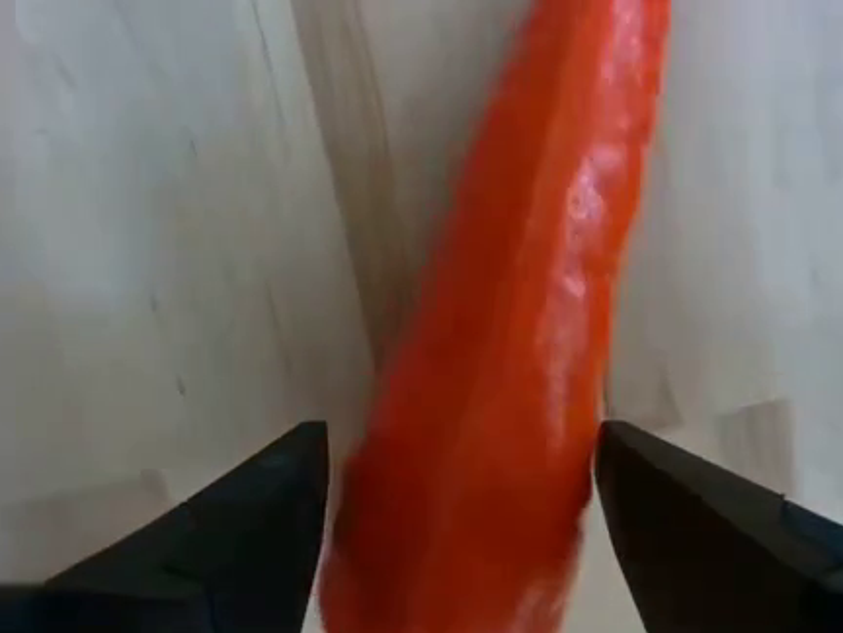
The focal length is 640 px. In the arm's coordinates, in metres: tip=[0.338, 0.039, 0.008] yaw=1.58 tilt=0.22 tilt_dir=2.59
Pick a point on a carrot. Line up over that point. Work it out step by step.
Carrot: at (467, 477)
Spot straight below the gripper: (481, 457)
Gap right in the picture ≈ -0.005 m
Gap up in the picture ≈ 0.001 m
Picture right, in the arm's axes = (cos(yaw), sin(yaw)) = (cos(1.58), sin(1.58)) = (-0.009, 1.000)
Picture up, in the arm's axes = (-sin(yaw), cos(yaw)) = (-1.000, -0.009)
Move = gap right × picture right + gap up × picture up = -0.005 × (-0.009, 1.000) + 0.001 × (-1.000, -0.009) = (-0.001, -0.005) m
Goal = tip + move = (0.338, 0.039) + (-0.001, -0.005) = (0.337, 0.034) m
Length of the move = √((-0.001)² + (-0.005)²) = 0.005 m
Lined up to begin with (within 0.02 m)? 0.005 < 0.02, so yes
